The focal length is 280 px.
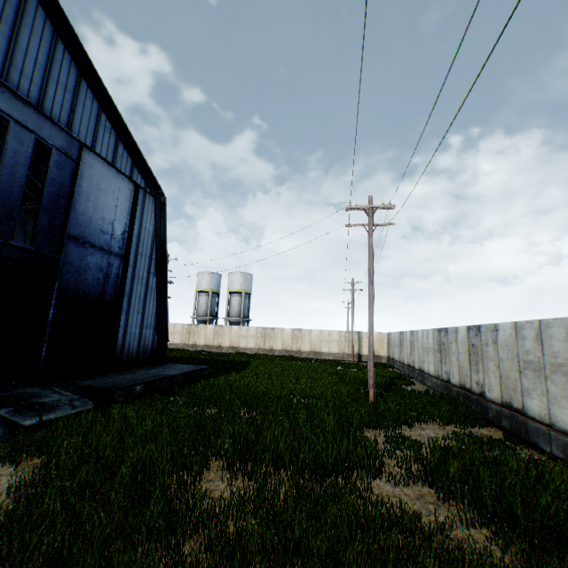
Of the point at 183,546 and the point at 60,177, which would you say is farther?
the point at 60,177

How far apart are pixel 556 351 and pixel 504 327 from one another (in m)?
2.46

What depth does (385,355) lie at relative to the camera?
3478cm

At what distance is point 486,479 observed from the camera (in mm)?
5652

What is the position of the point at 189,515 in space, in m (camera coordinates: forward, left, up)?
(4.26, 1.42, -3.47)

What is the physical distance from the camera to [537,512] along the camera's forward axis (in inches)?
183

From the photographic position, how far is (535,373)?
27.5 ft

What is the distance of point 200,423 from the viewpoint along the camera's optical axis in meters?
8.55

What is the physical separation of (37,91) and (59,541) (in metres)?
14.9

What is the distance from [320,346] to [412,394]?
22095 mm

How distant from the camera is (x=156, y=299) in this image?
60.8ft

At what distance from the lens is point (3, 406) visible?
8.45m

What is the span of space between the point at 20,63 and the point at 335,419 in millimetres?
17295

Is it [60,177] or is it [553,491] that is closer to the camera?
[553,491]

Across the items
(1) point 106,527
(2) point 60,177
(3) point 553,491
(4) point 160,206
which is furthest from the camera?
(4) point 160,206

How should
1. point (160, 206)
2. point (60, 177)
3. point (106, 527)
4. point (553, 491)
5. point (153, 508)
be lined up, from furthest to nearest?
point (160, 206) → point (60, 177) → point (553, 491) → point (153, 508) → point (106, 527)

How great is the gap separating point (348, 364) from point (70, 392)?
77.2 feet

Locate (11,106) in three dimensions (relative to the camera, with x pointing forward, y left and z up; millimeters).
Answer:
(10156, 9760, 6364)

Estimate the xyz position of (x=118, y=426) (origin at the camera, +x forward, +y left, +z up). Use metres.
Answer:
(7.64, 4.46, -3.83)

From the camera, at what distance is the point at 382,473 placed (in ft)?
20.1

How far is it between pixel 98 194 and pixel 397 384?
19.9 m

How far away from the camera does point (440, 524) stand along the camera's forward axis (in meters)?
4.51

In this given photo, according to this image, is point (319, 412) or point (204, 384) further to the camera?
point (204, 384)
